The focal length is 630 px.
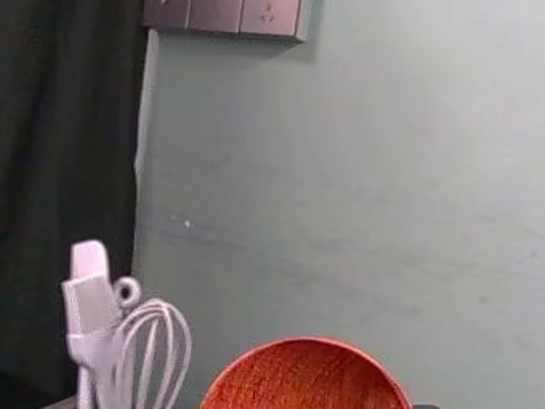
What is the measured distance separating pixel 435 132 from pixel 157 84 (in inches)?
17.70

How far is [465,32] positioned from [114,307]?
0.610 m

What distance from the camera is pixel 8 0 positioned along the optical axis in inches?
33.73

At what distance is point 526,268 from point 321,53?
39.3 centimetres

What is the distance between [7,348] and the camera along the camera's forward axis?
970 millimetres

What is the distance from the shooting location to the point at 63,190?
96.6cm

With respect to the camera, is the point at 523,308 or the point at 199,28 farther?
the point at 199,28

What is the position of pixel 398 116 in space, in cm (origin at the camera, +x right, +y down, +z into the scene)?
(16.7, -11.7, 84.2)

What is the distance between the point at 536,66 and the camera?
0.764 m

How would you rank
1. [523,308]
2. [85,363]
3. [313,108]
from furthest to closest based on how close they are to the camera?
1. [313,108]
2. [523,308]
3. [85,363]

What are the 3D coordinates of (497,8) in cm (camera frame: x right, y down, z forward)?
(27.7, -24.2, 78.0)

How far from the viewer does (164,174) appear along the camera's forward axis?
101.5cm

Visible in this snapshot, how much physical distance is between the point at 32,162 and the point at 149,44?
261 millimetres

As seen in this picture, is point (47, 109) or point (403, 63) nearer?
point (403, 63)

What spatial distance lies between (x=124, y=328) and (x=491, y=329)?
1.896 ft

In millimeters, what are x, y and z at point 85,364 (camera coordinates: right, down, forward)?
(-106, 91, 357)

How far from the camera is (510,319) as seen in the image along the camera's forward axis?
2.602 ft

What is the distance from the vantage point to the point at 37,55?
90.2cm

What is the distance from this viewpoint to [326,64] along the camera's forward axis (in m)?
0.884

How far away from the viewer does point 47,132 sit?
0.933m

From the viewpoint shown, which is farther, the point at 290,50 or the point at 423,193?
the point at 290,50

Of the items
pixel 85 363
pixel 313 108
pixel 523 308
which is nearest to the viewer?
pixel 85 363
